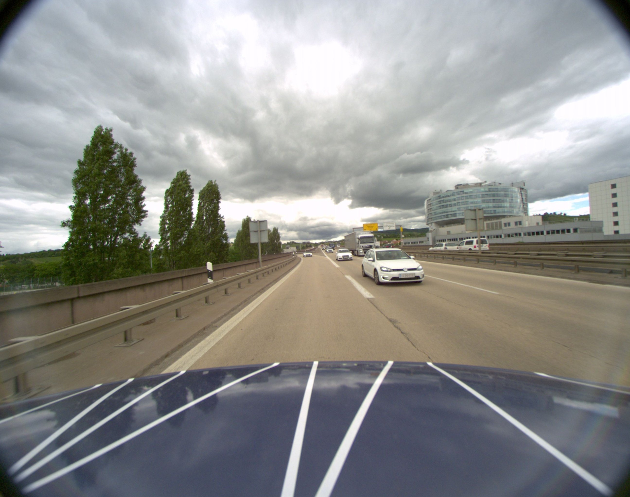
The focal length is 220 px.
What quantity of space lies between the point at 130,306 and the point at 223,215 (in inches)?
1411

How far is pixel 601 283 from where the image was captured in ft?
23.8

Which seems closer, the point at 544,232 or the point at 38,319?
the point at 38,319

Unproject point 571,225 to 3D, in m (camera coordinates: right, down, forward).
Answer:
(76.58, -7.53, 66.43)

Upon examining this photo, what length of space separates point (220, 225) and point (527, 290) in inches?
1433

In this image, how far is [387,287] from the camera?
8.49m

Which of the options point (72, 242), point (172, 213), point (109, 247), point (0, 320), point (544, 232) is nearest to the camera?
point (0, 320)

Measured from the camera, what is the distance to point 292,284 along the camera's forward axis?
10.7m

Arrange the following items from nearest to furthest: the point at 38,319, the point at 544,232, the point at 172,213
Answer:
1. the point at 38,319
2. the point at 172,213
3. the point at 544,232

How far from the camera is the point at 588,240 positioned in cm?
2094

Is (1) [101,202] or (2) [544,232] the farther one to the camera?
(2) [544,232]

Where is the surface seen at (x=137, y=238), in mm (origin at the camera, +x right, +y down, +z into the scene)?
(-14311, -959, 17683)

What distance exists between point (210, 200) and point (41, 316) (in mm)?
35261

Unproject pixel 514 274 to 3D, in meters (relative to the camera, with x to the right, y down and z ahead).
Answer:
(9.24, 1.08, 10.30)

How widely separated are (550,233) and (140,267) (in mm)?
104367

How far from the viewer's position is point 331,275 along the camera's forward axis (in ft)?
44.0

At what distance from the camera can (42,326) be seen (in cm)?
337

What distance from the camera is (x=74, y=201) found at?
52.9 feet

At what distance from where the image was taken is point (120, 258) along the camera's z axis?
1553cm

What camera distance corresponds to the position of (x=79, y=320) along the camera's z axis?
3.88 metres

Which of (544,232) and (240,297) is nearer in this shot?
(240,297)

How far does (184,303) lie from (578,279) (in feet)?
41.7

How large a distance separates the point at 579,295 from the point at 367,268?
638 cm
